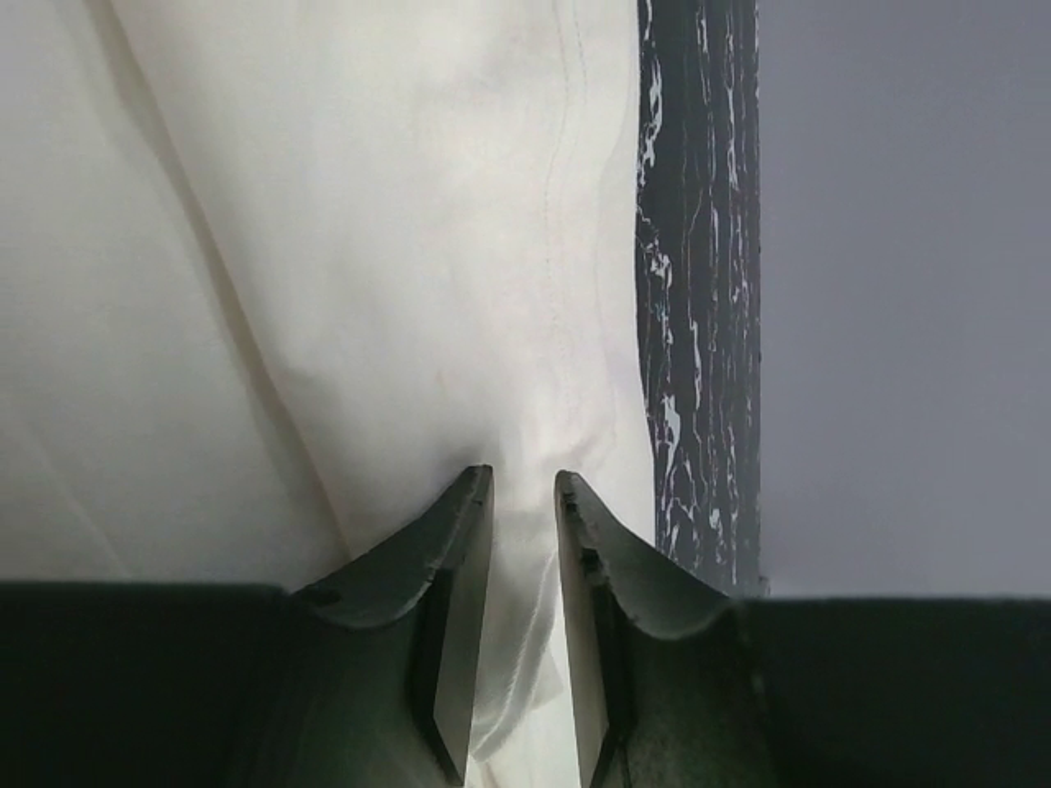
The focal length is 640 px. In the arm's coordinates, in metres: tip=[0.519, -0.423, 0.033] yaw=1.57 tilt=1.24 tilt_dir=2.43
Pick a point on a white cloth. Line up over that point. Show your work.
White cloth: at (319, 237)
Going straight down, the gripper lands at: (498, 480)
Error right in the picture ≈ -0.056 m
Error up in the picture ≈ 0.048 m
Picture right, in the arm's axes = (cos(yaw), sin(yaw)) = (cos(1.57), sin(1.57)) = (0.001, 1.000)
Picture up, in the arm's axes = (-sin(yaw), cos(yaw)) = (-1.000, 0.001)
Move = error right · picture right + error up · picture up = -0.056 · (0.001, 1.000) + 0.048 · (-1.000, 0.001) = (-0.048, -0.056) m
Goal = tip + move = (0.519, -0.423) + (-0.048, -0.056) = (0.471, -0.479) m
Distance to move = √((-0.048)² + (-0.056)²) = 0.074 m
Lined up to begin with (within 0.02 m)? 0.074 ≥ 0.02, so no
